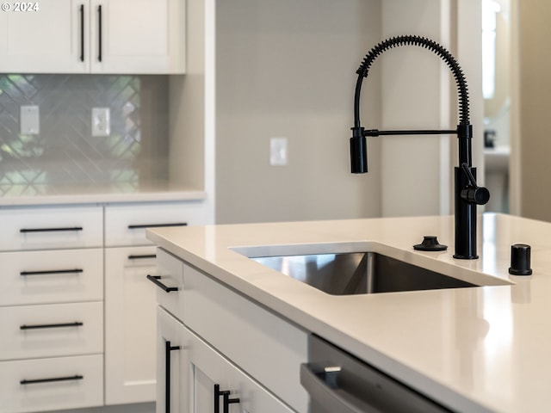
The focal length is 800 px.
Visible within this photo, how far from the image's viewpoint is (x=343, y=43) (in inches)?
147

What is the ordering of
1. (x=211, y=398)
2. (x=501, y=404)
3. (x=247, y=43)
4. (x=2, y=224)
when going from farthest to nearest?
1. (x=247, y=43)
2. (x=2, y=224)
3. (x=211, y=398)
4. (x=501, y=404)

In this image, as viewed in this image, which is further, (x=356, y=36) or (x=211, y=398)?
(x=356, y=36)

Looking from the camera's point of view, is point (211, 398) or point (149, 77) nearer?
point (211, 398)

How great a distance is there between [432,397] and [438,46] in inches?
37.4

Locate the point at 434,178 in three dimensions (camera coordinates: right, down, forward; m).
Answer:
(0.68, -0.12, 3.43)

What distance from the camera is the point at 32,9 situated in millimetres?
3109

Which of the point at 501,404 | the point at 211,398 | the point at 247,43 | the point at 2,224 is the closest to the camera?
the point at 501,404

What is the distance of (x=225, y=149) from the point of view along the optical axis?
358 centimetres

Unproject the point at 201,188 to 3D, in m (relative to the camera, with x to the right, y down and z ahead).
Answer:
(-0.29, -0.07, 3.14)

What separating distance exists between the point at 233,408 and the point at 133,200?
5.34ft

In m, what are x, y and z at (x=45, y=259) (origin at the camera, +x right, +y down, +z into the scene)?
(-0.84, 0.19, 2.92)

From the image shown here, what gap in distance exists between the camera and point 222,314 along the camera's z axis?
1.52 meters

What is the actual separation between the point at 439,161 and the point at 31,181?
176cm

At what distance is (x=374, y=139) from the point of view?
378 centimetres

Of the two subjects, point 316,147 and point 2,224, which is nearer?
point 2,224

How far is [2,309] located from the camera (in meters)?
2.89

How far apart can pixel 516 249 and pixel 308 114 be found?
94.0 inches

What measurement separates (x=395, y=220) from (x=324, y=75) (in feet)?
5.35

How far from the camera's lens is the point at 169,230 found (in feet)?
6.77

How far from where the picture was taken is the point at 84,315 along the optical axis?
117 inches

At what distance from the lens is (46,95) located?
351 centimetres

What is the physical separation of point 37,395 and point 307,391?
212cm
